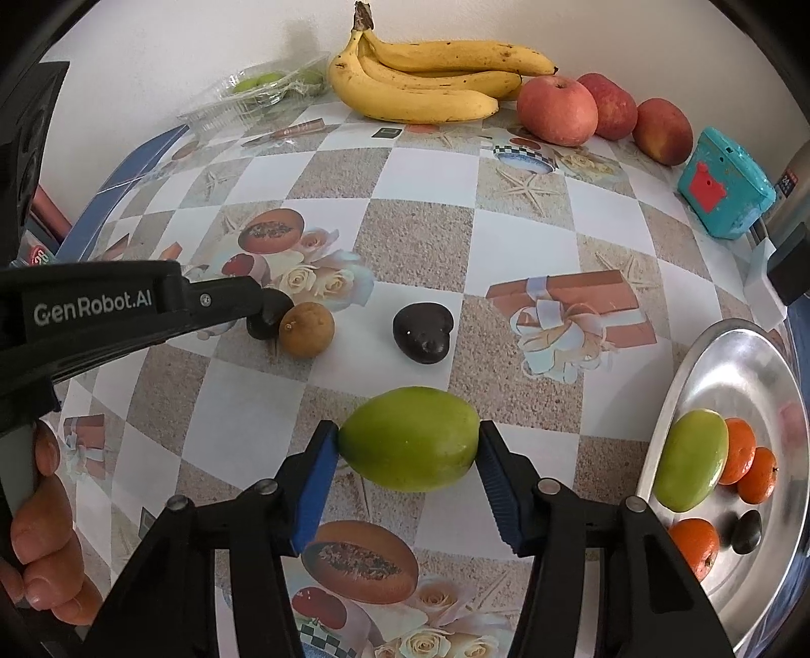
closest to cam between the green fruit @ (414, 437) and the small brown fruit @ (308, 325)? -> It looks like the green fruit is nearer.
